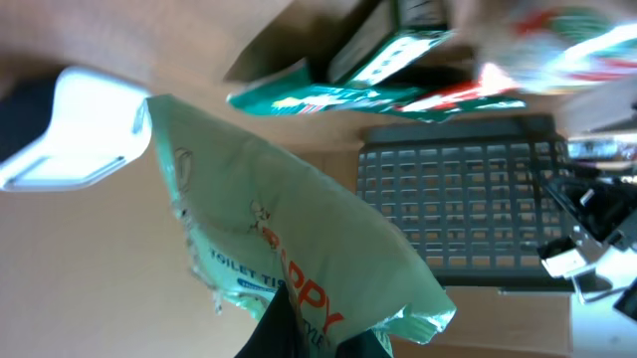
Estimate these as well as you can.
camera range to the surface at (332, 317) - 7.2cm
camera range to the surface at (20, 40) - 21.9cm
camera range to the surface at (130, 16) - 19.0cm
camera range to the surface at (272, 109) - 27.9cm
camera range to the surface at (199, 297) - 63.0cm
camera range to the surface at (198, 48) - 23.7cm
